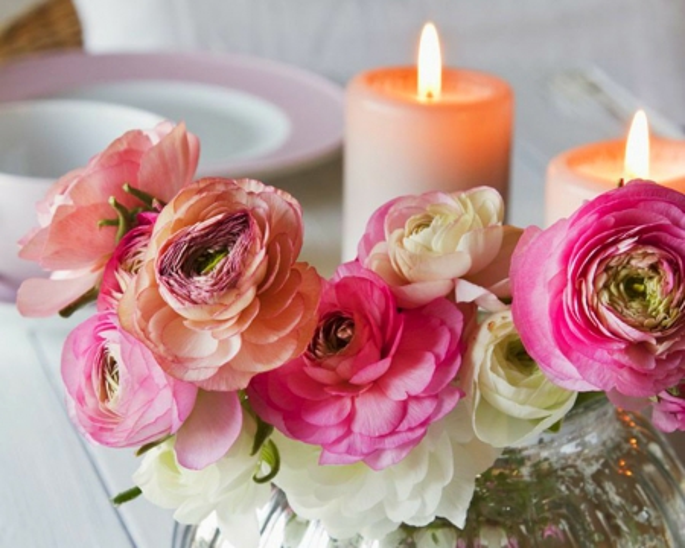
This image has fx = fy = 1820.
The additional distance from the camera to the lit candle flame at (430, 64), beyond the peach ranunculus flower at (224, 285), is 33 cm.
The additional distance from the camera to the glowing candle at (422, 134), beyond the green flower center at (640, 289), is 29 cm.
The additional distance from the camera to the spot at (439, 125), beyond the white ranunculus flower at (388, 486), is 25 cm.
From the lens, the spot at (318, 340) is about 55 cm away.
